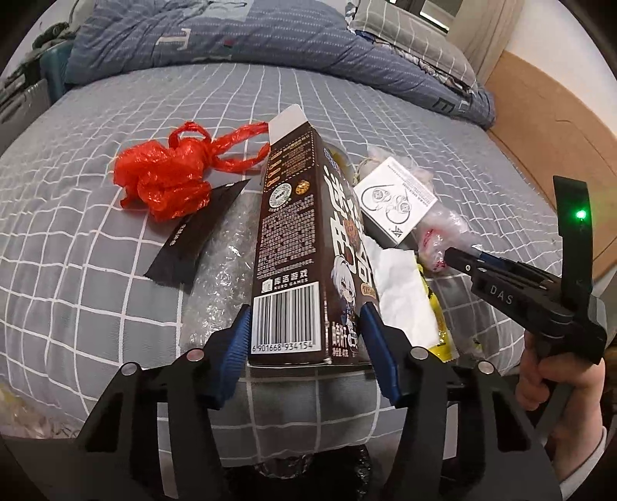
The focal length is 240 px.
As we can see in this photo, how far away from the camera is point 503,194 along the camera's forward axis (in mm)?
451

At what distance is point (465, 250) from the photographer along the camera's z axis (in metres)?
0.192

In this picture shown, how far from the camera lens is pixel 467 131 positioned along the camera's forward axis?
781 millimetres

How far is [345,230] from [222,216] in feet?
0.337

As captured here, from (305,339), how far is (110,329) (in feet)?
0.495

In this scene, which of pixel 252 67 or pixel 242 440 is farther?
pixel 252 67

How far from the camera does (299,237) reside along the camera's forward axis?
0.122 meters

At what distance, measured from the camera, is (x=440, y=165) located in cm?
42.0

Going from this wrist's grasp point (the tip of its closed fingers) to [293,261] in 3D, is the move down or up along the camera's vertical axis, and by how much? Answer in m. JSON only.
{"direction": "up", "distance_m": 0.031}

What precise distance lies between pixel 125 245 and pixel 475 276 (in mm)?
284

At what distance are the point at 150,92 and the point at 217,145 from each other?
425 millimetres

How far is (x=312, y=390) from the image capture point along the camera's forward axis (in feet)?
0.485

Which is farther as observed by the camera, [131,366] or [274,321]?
[274,321]

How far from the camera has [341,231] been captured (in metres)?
0.135

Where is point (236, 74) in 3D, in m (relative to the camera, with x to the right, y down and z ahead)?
(-0.201, -0.516, 0.520)

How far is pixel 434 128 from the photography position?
0.616 m

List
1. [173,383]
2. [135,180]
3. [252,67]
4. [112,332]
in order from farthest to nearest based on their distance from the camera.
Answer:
[252,67] > [135,180] > [112,332] > [173,383]

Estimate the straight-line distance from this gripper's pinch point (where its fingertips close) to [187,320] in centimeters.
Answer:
8.6

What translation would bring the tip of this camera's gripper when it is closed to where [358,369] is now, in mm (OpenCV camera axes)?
(39, 52, 30)

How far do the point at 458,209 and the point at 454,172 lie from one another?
143 millimetres

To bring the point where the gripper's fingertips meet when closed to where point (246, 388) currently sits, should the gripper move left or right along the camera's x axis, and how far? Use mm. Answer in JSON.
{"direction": "left", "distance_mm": 40}

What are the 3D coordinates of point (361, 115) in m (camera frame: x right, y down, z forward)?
(0.128, -0.322, 0.478)

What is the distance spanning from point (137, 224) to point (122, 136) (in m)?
0.218

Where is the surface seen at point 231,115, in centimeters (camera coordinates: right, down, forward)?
(-12.8, -23.8, 34.5)

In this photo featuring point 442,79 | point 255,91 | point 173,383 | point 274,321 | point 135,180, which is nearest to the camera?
point 173,383

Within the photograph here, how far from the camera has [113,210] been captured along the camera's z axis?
18.1 cm

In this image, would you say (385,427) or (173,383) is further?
(385,427)
